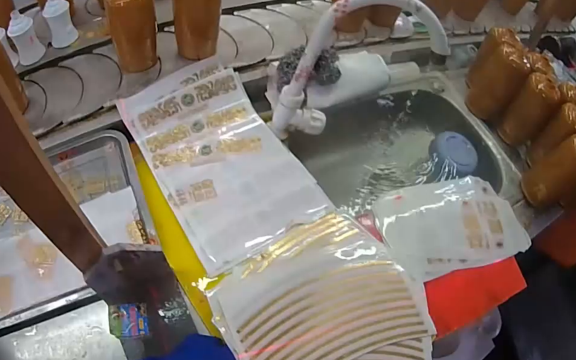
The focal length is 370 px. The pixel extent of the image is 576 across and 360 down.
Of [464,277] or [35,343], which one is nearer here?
[35,343]

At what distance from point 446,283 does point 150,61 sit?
63.4 cm

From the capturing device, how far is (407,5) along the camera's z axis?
410 mm

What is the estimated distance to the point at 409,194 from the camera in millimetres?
594

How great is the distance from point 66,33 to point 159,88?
0.934 feet

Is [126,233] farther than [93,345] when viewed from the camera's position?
Yes

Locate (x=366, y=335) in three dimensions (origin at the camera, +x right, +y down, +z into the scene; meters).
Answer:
(0.102, 0.197, 0.441)

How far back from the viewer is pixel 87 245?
0.33m

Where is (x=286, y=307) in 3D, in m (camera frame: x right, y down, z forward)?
(-0.001, 0.158, 0.443)

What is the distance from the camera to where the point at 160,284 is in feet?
1.48

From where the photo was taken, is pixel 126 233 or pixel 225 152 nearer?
pixel 126 233

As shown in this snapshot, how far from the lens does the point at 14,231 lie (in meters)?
0.46

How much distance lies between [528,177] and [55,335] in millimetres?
862

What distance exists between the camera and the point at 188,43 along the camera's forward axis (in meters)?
0.63

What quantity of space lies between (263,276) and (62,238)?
0.25 metres

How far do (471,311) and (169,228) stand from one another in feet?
1.51

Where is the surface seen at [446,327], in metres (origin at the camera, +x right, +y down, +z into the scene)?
(0.228, 0.205, 0.464)

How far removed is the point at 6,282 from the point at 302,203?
0.46 meters

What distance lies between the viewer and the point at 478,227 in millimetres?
559

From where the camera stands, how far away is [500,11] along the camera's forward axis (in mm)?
1067

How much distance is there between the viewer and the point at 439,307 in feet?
1.56
